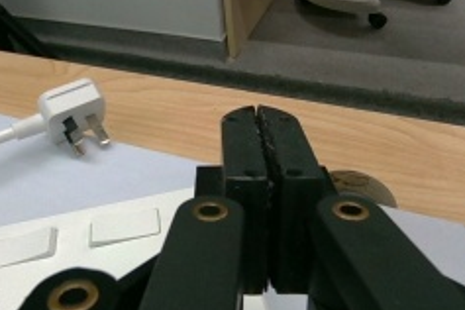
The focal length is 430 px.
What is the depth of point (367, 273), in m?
0.058
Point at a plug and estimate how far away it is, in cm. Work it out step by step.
Location: (71, 104)
Opposite edges: (64, 84), (83, 140)
Apparent span = √((83 - 64)² + (140 - 84)²) = 59 px
Physical span ≈ 3.4 cm
Depth = focal length · physical span / apparent span = 430 · 3.4 / 59 = 24.8 cm
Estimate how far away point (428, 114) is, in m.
1.187
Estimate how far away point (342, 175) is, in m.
0.254
